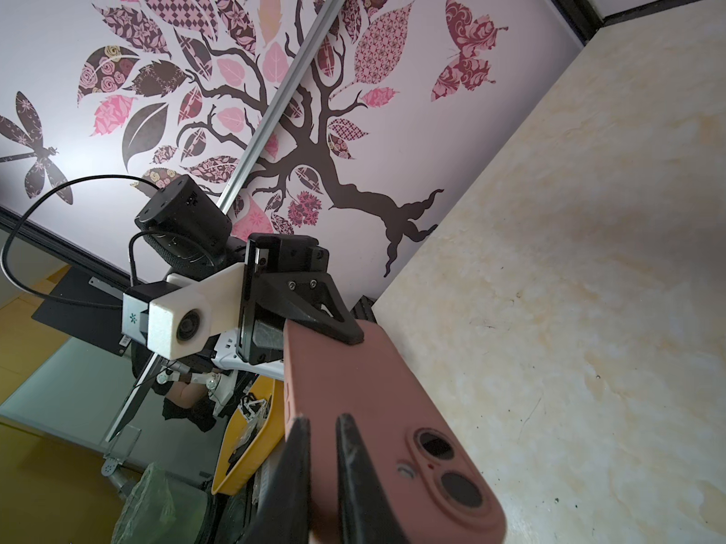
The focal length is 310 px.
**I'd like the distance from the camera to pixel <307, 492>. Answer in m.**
approx. 0.073 metres

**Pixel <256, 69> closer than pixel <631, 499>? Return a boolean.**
false

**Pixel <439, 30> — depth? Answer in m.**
approx. 0.638 metres

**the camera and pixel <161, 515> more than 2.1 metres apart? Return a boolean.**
false

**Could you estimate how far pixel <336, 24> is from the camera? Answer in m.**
approx. 0.592 metres

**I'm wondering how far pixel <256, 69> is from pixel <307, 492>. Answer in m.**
approx. 0.710 metres

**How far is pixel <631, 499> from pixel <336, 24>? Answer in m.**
approx. 0.765 metres

